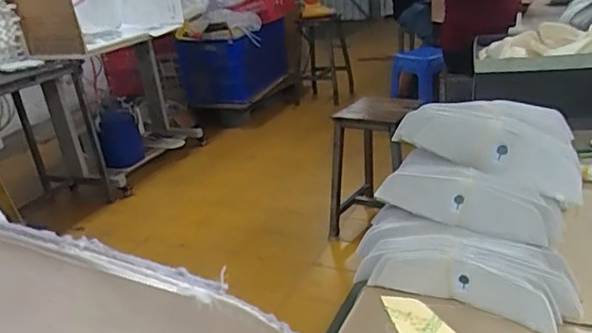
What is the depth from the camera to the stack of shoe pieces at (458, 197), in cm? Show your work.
Opposite edges: (389, 174), (561, 233)
True span across the line of sight ≈ 21.2 cm
Apparent span = √((561 - 389)² + (233 - 174)²) = 182 px
Focal length ≈ 530 px
Distance from the camera = focal length × true span / apparent span = 530 × 21.2 / 182 = 61.7 cm
